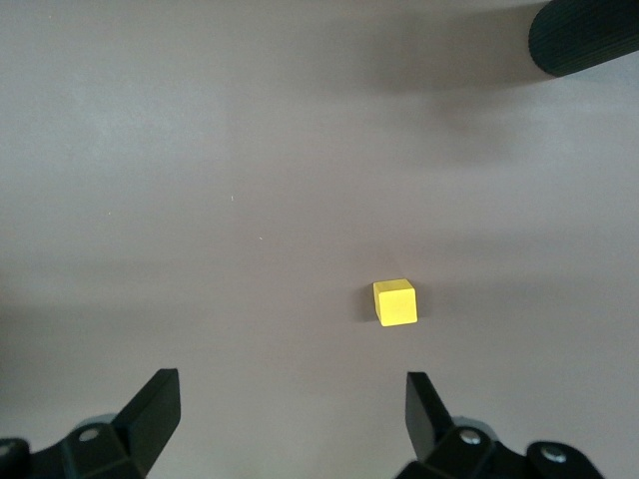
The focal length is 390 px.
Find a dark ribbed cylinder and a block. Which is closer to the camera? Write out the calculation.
Dark ribbed cylinder: pixel (575, 35), depth ≈ 40.7 cm
Block: pixel (395, 301), depth ≈ 52.0 cm
Compare the depths: 40.7 < 52.0
Closer: dark ribbed cylinder
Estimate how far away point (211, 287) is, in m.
0.563
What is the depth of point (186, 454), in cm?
62.1
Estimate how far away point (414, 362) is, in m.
0.594
